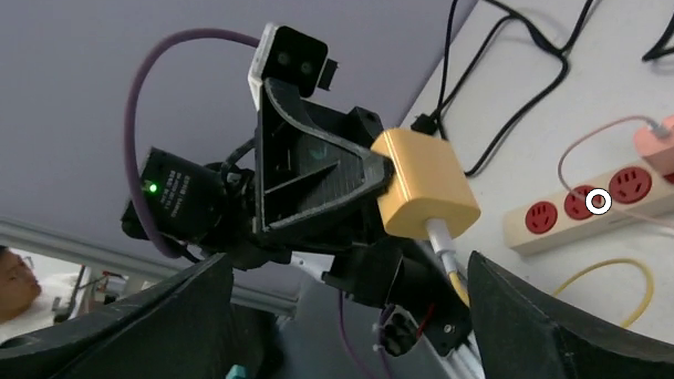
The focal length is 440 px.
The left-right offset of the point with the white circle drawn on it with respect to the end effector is 22.9 centimetres right.
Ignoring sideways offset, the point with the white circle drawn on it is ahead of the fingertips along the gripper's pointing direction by 19.3 centimetres.
